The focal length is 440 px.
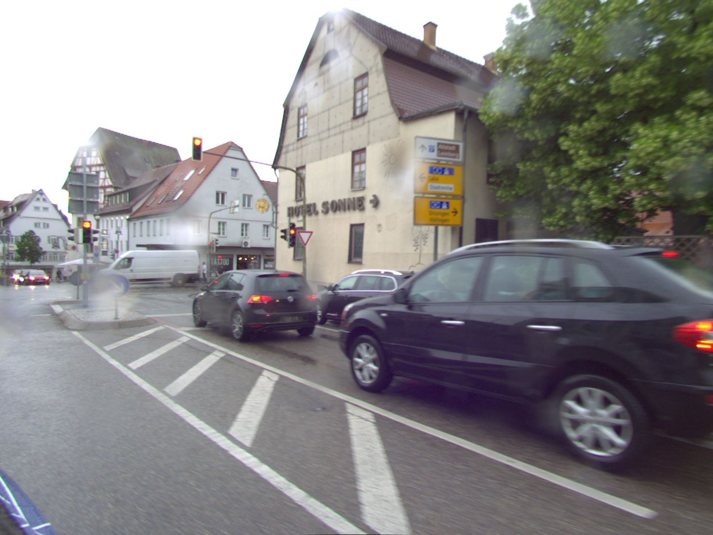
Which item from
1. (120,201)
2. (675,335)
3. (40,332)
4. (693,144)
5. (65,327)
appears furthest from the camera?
(120,201)

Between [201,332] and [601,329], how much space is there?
8.46 m

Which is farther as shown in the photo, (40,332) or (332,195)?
(332,195)

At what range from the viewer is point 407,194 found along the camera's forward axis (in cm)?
1617

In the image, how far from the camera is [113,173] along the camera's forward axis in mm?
63888

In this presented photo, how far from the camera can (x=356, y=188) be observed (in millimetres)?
18639

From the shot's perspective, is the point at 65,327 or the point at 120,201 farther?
the point at 120,201

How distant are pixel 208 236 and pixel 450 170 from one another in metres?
29.4

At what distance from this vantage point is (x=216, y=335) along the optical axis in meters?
9.65

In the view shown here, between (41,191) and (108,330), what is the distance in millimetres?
84349

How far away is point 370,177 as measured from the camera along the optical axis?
17.9m

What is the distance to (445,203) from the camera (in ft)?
45.5

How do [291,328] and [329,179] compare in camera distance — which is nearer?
[291,328]

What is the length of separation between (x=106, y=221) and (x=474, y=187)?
52.2 meters

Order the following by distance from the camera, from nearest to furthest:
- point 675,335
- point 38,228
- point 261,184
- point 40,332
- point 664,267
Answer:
point 675,335 → point 664,267 → point 40,332 → point 261,184 → point 38,228

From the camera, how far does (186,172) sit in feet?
145

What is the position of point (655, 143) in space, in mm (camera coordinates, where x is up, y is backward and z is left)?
(2318, -8537, -5752)

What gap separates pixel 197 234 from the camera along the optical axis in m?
38.2

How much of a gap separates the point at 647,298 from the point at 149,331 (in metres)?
9.66

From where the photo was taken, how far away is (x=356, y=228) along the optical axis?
62.4 feet

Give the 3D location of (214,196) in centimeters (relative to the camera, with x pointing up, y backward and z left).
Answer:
(601, -3881, 1240)

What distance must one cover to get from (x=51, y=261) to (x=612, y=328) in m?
94.4

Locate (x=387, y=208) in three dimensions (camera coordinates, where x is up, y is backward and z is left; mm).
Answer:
(2188, -17043, -1203)
